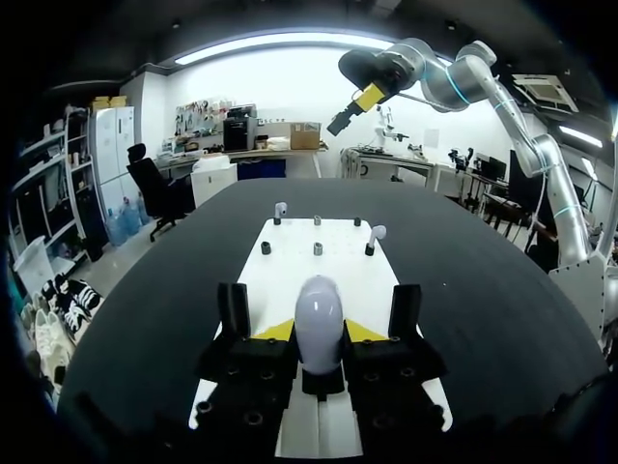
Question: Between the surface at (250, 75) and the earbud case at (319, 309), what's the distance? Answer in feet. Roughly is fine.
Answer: 11

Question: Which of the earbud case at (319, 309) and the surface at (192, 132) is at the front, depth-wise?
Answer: earbud case at (319, 309)

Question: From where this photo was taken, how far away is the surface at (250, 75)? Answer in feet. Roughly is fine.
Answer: 7

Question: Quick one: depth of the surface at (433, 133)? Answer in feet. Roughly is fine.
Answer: 7

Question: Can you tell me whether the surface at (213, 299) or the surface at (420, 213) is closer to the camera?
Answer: surface at (213, 299)

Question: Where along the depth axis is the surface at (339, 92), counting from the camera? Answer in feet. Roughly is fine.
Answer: 8

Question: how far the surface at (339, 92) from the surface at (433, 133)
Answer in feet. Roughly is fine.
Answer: 5

